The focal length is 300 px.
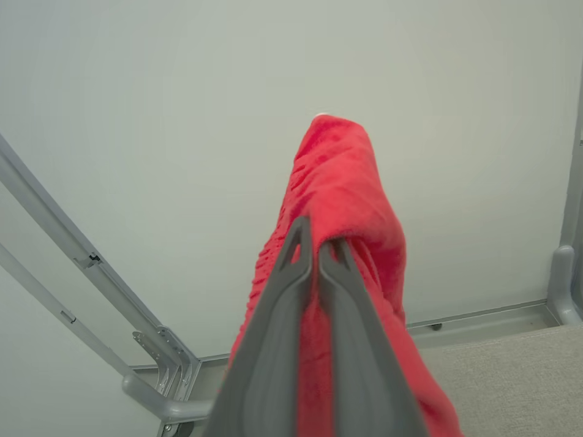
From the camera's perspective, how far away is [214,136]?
18.67 inches

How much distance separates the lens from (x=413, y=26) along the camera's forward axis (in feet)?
1.24

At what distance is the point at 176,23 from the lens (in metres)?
0.39

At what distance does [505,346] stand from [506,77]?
1.201 feet

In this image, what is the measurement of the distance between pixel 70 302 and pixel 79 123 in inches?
13.30

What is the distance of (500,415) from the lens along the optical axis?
28.1 cm

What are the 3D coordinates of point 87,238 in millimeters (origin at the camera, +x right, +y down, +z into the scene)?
(-399, 39, 597)

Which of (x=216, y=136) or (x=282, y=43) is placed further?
(x=216, y=136)

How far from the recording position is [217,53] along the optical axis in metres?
0.41

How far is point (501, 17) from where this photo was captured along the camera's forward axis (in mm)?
361

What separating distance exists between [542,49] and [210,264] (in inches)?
25.79

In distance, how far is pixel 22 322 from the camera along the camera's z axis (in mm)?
486

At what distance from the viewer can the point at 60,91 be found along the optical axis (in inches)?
17.53

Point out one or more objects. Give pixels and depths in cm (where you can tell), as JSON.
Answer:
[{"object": "slanted grey rail", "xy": [36, 200], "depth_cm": 53.1}, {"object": "red garment", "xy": [342, 182]}]

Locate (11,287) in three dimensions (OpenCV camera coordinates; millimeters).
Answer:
(-454, 112, 488)

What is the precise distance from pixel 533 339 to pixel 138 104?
622 millimetres

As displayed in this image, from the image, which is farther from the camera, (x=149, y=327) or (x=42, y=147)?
(x=149, y=327)

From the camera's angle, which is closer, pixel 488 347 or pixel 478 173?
pixel 488 347
